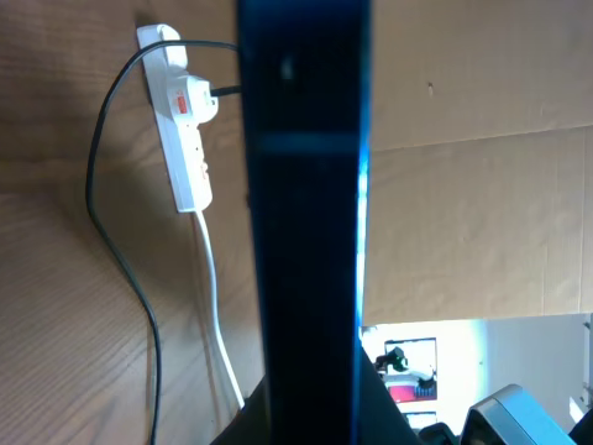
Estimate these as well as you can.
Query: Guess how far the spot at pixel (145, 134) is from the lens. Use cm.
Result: 43.3
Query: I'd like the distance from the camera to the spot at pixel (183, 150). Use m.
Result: 0.462
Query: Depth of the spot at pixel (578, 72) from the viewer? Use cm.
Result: 71.4
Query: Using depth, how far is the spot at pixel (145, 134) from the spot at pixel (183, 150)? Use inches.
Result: 1.8
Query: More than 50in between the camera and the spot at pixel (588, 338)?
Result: yep
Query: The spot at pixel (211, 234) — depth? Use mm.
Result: 576
